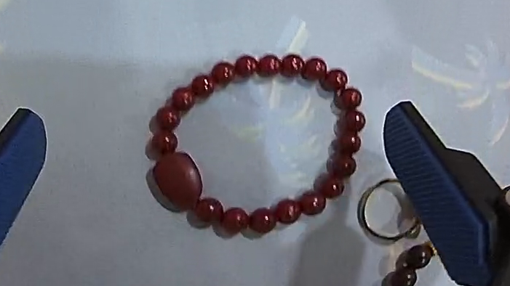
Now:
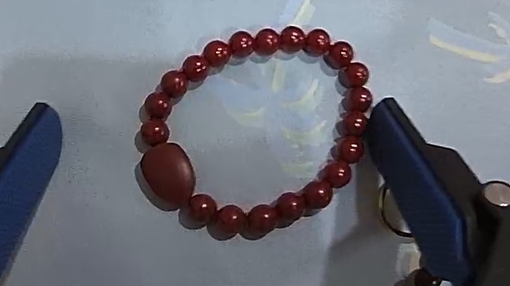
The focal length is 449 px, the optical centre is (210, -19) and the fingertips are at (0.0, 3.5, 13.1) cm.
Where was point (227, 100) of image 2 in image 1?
[228, 116]
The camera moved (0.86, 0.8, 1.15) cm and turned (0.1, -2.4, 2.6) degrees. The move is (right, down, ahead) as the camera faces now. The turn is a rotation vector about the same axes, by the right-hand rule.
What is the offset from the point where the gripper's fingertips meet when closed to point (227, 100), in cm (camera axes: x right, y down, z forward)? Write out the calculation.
Match in image 1: (228, 116)
Lens distortion: small
Without the rotation = (228, 116) rotated by (-0.1, 2.4, -2.6) degrees = (253, 116)
Parallax in x = 253 - 227 = 26 px
Pixels from centre = 253 - 210 = 43 px
Depth = (focal length * move right - pixels from centre * move ahead) / parallax = (449 * 0.86 - 43 * 1.15) / 26 = (386.14 - 49.45) / 26 = 336.69 / 26 = 12.9 cm
Right of the camera ≈ 0.5 cm
Down from the camera ≈ 3.6 cm
Offset = (right, down, depth) - fingertips = (0.5, 3.6, 12.9) - (0.0, 3.5, 13.1) = (0.5, 0.1, -0.2) cm
Between the fingers? yes
